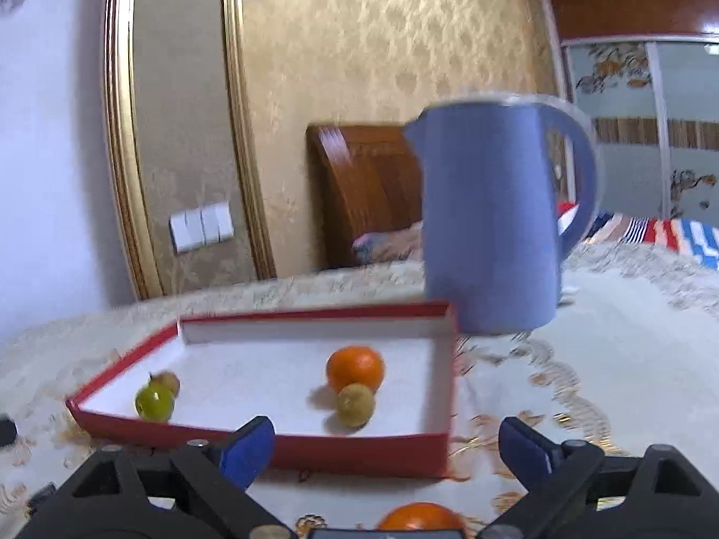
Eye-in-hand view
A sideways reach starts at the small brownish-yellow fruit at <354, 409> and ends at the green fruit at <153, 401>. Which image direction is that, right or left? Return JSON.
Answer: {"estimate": "left"}
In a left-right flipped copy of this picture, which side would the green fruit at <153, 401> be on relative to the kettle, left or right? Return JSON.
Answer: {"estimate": "right"}
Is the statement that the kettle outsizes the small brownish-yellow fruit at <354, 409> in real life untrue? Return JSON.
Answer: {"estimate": "no"}
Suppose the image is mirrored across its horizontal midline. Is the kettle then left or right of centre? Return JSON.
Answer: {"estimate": "right"}
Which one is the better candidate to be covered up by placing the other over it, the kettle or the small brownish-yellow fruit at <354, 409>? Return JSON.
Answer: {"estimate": "the small brownish-yellow fruit"}
